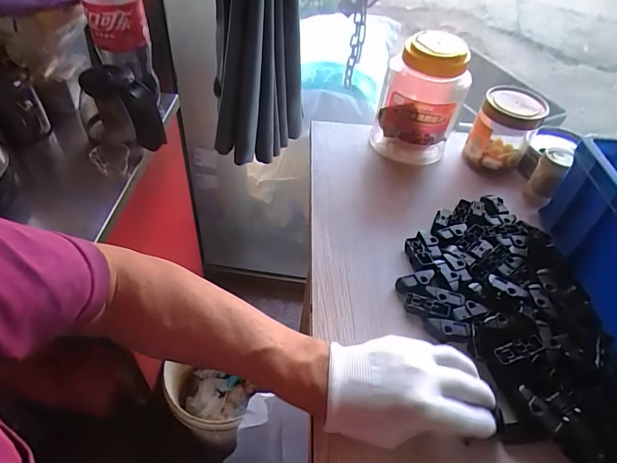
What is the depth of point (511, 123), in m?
0.583
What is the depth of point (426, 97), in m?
0.566
